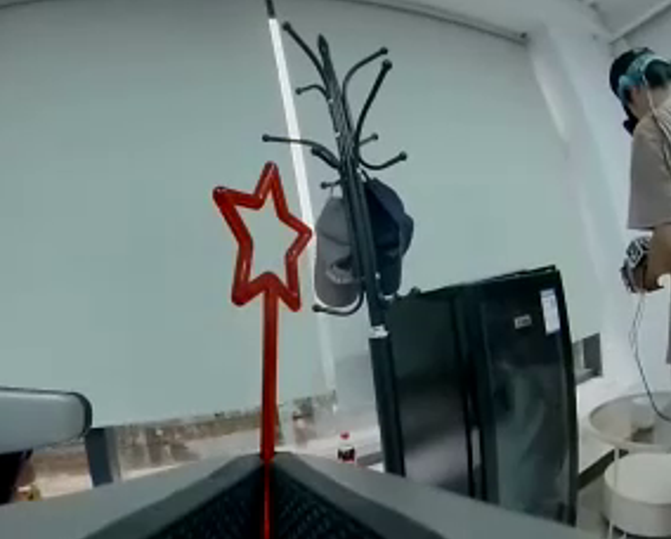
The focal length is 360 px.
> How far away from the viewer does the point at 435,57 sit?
166.7 cm
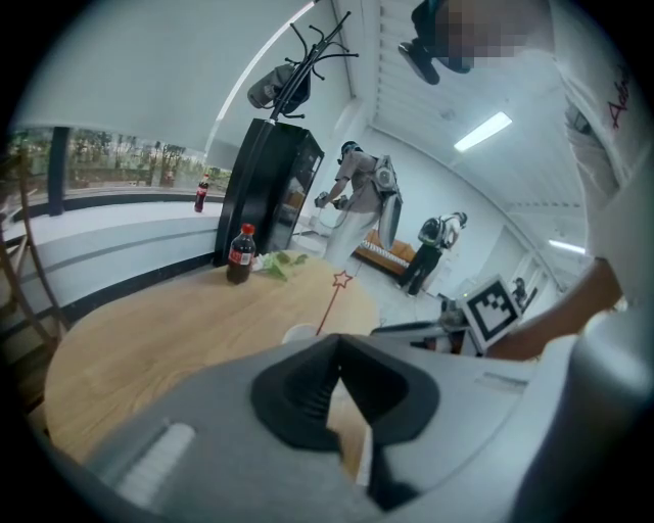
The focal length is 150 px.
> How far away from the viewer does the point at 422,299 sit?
244.5 cm
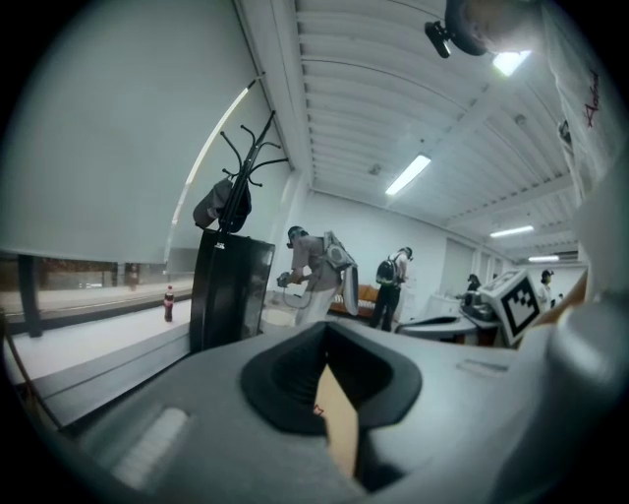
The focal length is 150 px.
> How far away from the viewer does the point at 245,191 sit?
70.3 cm
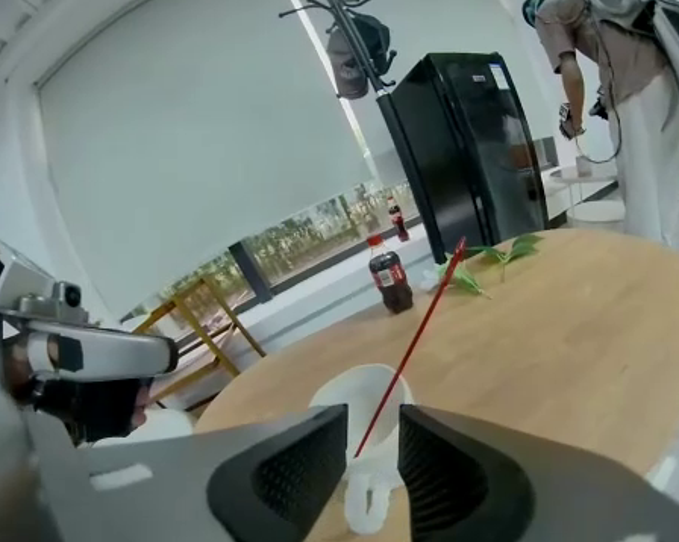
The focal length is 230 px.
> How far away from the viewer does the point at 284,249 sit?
130.9 cm
